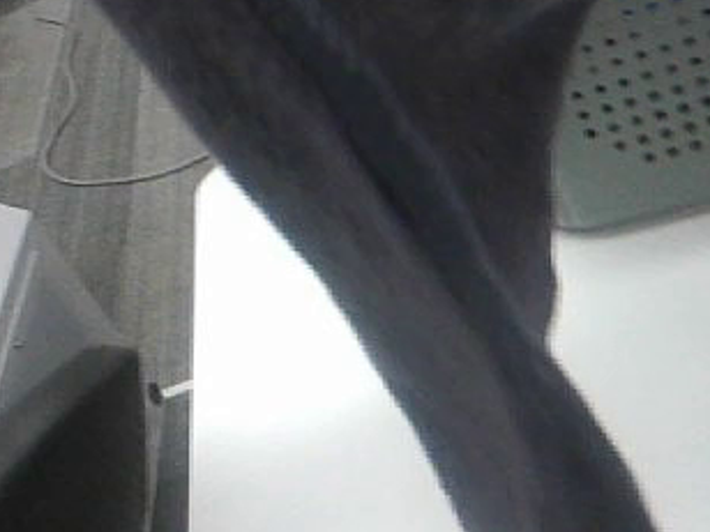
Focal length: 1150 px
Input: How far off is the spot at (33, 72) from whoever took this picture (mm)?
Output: approximately 2928 mm
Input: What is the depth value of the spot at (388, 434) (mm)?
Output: approximately 470 mm
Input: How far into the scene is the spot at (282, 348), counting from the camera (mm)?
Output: approximately 537 mm
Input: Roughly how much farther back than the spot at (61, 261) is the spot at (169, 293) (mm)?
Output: approximately 494 mm
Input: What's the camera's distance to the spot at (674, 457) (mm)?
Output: approximately 410 mm
